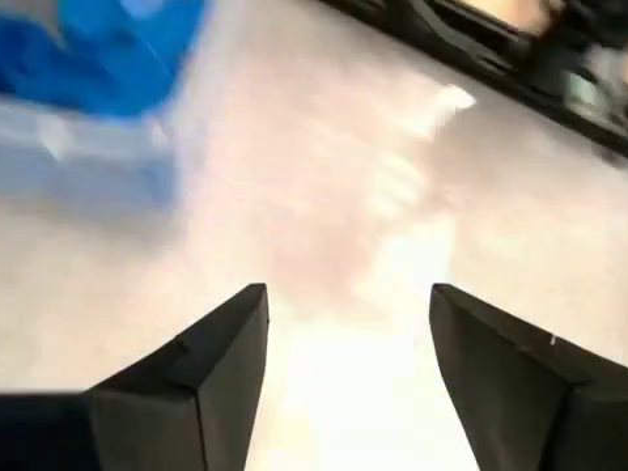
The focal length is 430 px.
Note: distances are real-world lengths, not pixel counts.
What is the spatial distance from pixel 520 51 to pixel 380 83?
132 millimetres

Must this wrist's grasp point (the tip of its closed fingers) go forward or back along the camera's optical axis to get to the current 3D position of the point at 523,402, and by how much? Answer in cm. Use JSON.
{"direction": "back", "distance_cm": 4.1}

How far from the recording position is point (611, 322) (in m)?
0.334

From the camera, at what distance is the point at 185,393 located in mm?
56

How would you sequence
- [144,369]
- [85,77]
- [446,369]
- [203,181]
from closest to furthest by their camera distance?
[144,369] < [446,369] < [85,77] < [203,181]

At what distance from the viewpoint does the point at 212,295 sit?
0.285m

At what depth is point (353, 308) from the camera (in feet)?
0.985

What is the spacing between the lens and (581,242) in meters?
0.359

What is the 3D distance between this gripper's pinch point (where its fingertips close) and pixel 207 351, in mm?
49

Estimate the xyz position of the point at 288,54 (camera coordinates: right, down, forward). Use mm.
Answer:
(-23, -163, 380)

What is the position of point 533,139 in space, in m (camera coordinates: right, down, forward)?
(0.203, -0.089, 0.394)

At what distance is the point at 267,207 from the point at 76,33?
0.539 feet

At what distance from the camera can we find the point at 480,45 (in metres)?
0.395

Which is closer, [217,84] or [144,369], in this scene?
[144,369]

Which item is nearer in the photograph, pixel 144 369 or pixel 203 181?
pixel 144 369

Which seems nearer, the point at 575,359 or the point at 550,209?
the point at 575,359

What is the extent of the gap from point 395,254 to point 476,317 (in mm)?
240

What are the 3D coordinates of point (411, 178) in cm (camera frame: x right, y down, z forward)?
(8.0, -4.7, 35.2)

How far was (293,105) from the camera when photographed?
35.9 centimetres

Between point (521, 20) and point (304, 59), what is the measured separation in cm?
22.5

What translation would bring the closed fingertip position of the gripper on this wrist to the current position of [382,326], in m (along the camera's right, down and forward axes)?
(0.039, 0.046, 0.190)

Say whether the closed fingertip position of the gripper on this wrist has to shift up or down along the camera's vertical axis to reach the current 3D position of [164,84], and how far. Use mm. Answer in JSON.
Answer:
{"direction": "up", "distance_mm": 116}

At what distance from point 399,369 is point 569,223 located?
0.672 feet

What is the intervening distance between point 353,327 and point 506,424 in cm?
22.3

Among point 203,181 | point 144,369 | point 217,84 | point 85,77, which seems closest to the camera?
point 144,369

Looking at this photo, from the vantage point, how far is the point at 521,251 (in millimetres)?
344

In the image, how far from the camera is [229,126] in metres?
0.339
